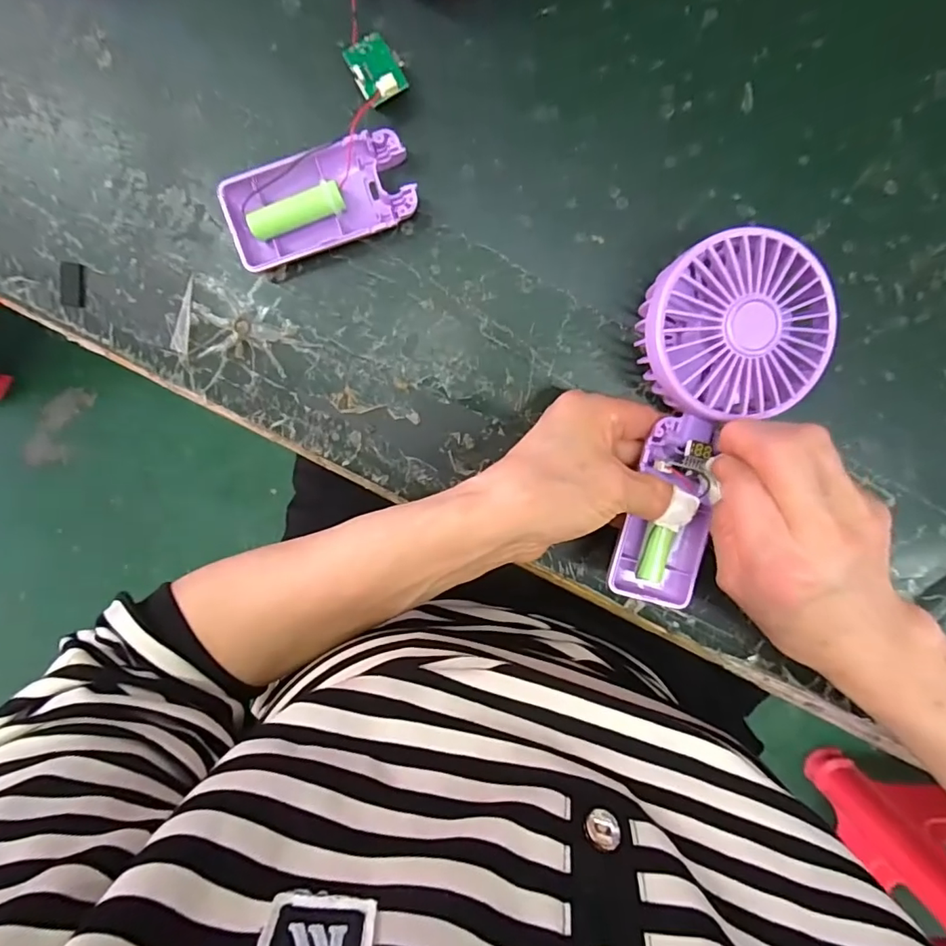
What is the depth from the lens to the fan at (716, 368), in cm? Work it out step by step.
Edge pixels: (806, 247), (608, 584)
Real size parallel to the image plane ≈ 19.3 cm
Size in the image = sqrt((806 - 608)^2 + (584 - 247)^2) = 391 px
Focal length ≈ 510 px
Distance from the camera = focal length * real size / size in the image = 510 * 19.3 / 391 = 25.2 cm
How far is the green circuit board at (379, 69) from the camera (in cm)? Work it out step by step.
Edge pixels: (360, 38), (391, 99)
Real size parallel to the image plane ≈ 3.2 cm
Size in the image = sqrt((391 - 360)^2 + (99 - 38)^2) = 68 px
Distance from the camera = focal length * real size / size in the image = 510 * 3.2 / 68 = 24.0 cm
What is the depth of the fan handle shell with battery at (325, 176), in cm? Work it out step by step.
Edge pixels: (224, 216), (406, 151)
Real size parallel to the image plane ≈ 9.8 cm
Size in the image = sqrt((406 - 224)^2 + (216 - 151)^2) = 193 px
Distance from the camera = focal length * real size / size in the image = 510 * 9.8 / 193 = 25.9 cm
